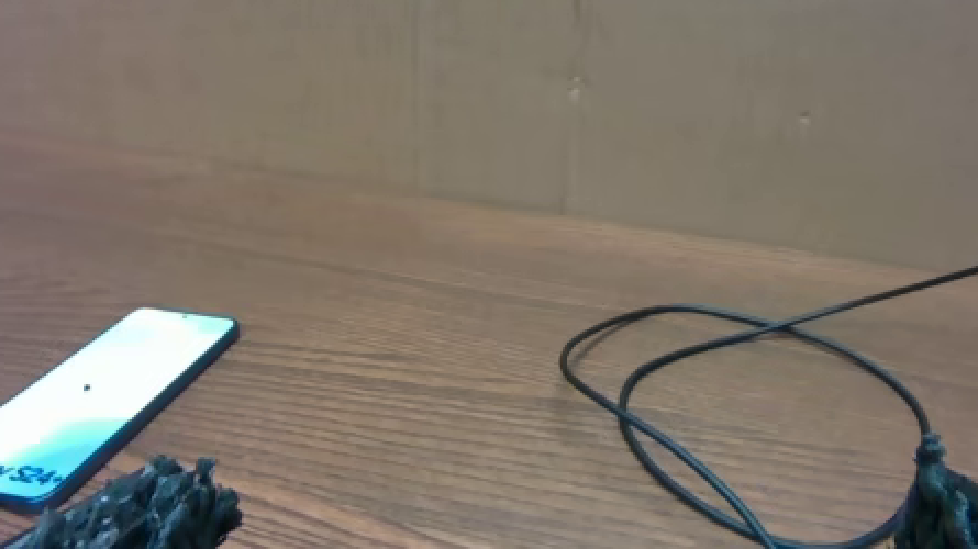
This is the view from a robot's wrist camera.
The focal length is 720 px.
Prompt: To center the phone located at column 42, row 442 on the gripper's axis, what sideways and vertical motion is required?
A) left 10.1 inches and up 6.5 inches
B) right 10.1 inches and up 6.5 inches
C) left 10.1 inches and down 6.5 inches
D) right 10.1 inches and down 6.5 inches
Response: C

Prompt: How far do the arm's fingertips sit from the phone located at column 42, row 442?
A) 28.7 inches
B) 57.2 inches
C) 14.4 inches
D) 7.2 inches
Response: C

